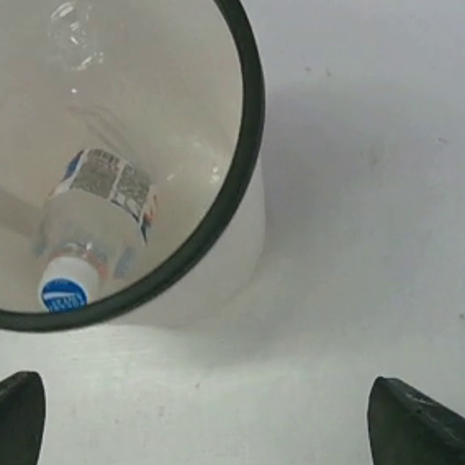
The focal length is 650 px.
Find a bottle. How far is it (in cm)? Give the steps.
Pixel: (94, 233)
Edge pixels: (44, 209), (134, 264)
Apparent size = sqrt((134 - 44)^2 + (264 - 209)^2) = 105 px
Real size: about 6.4 cm
Distance from the camera = focal length * real size / apparent size = 650 * 6.4 / 105 = 39.6 cm
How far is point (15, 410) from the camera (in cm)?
12.6
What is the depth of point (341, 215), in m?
0.50
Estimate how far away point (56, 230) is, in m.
0.39
